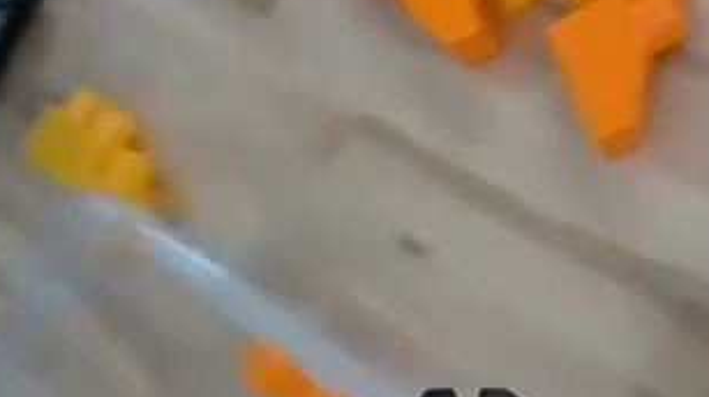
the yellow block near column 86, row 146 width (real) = 2.1 inches
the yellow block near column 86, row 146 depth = 18.4 inches
